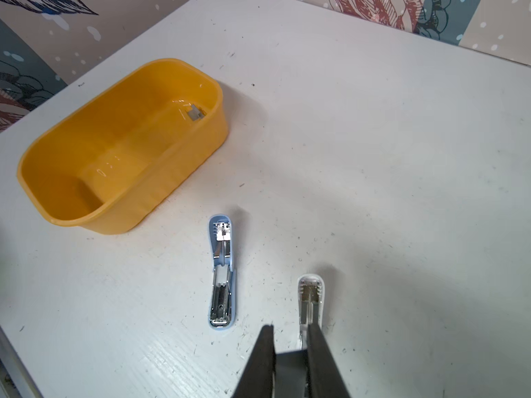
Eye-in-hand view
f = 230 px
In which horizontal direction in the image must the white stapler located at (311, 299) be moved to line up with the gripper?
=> left
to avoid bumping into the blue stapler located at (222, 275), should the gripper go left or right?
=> right
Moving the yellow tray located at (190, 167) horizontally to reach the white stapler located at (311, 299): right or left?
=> right
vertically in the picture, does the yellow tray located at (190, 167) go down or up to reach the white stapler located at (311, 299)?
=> down
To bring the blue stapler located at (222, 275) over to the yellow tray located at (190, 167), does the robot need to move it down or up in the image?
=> up
